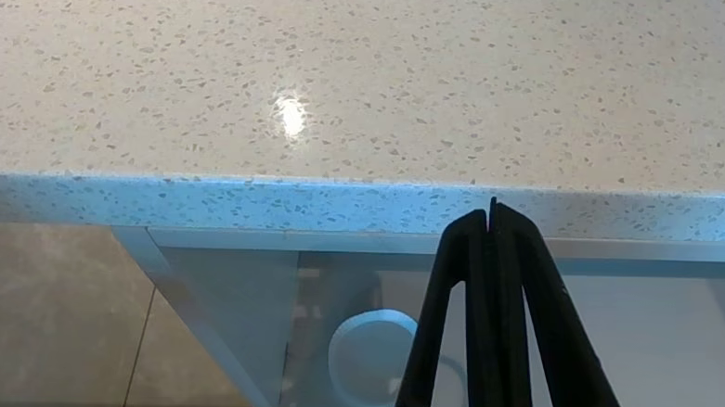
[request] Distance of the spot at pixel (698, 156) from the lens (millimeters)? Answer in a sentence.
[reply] In this image, the depth of the spot at pixel (698, 156) is roughly 248 mm.
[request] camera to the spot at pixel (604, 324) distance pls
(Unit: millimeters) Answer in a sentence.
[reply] The spot at pixel (604, 324) lies at roughly 603 mm from the camera.
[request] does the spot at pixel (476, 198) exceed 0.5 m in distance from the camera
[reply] No.
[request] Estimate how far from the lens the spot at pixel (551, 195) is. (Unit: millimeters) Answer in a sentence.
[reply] Looking through the camera, the spot at pixel (551, 195) is about 247 mm away.
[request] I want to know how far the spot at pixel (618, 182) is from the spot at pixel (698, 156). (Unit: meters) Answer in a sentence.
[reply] Going straight from the spot at pixel (618, 182) to the spot at pixel (698, 156) covers 0.041 m.
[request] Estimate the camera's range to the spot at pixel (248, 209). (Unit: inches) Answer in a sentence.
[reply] The camera sees the spot at pixel (248, 209) at a depth of 10.7 in.
